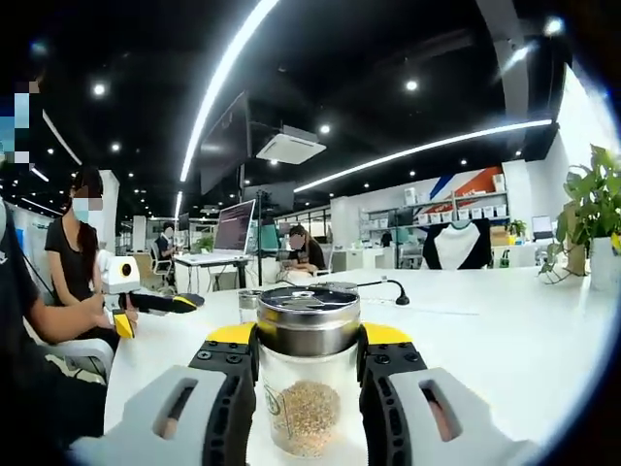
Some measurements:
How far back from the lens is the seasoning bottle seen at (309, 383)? about 3.1 inches
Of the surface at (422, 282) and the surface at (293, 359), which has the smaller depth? the surface at (293, 359)
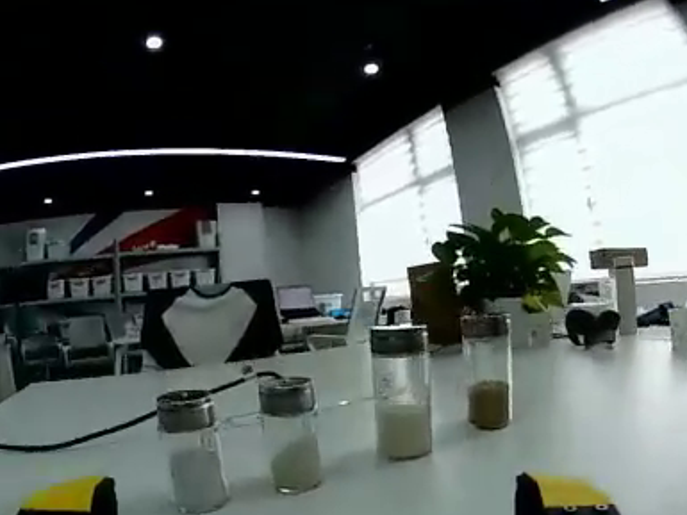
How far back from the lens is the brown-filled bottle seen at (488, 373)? about 14.1 inches
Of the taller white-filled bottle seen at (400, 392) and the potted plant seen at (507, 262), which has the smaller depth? the taller white-filled bottle
